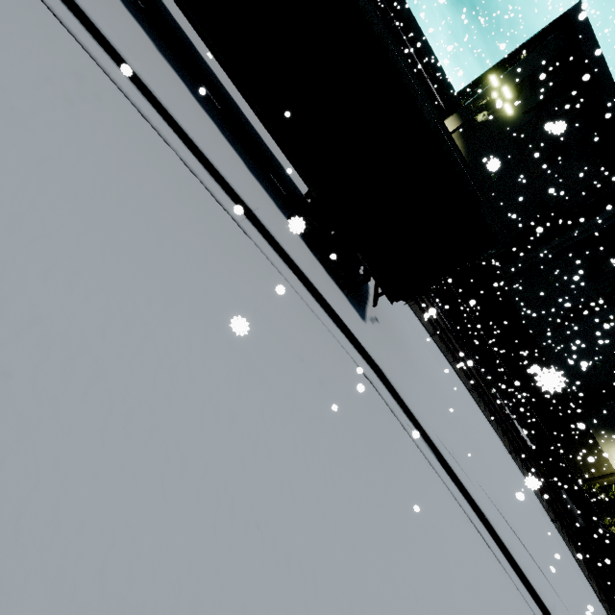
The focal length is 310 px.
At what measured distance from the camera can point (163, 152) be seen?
5117mm

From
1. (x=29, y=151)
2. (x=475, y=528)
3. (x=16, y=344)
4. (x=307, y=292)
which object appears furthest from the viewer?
(x=475, y=528)

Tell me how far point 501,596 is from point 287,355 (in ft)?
24.0

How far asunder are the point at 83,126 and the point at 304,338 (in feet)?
14.4

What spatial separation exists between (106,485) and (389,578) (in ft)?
13.0

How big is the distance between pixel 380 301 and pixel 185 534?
29.4 feet

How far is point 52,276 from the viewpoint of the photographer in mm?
2705

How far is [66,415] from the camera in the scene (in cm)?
228

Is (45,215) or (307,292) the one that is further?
(307,292)

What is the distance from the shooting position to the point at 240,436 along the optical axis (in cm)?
342

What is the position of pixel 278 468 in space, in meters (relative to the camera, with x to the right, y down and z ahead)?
(-0.34, 1.89, 3.61)

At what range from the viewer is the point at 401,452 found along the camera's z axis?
6.41 m

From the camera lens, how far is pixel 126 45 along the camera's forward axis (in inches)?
214

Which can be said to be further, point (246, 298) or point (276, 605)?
point (246, 298)

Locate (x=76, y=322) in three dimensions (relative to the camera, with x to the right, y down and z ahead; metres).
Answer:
(-2.00, 0.13, 2.66)

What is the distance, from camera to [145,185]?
431 centimetres

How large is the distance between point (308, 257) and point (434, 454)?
5.76 meters

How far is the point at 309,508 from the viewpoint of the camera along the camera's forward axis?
3.67 m

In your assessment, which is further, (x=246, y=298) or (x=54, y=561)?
(x=246, y=298)

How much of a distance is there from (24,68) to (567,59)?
2865 cm

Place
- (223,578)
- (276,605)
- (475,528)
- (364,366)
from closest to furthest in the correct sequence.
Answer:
(223,578)
(276,605)
(364,366)
(475,528)

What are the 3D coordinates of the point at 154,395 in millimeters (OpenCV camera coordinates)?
(-1439, 825, 2887)

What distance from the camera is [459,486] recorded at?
7.72 m
